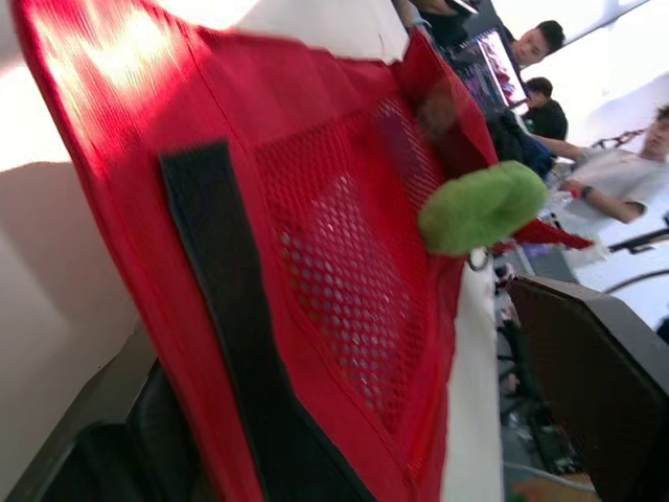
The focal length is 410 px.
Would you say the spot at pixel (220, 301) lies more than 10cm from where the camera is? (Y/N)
N.

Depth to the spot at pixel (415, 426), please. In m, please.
Estimated at 0.141m.

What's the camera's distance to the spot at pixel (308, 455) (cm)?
It's about 7.4cm away.

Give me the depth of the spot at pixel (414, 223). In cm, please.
Roughly 22.0cm.

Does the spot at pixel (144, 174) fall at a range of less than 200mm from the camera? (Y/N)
Y.

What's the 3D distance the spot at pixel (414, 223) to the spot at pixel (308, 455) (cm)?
roughly 16.2cm

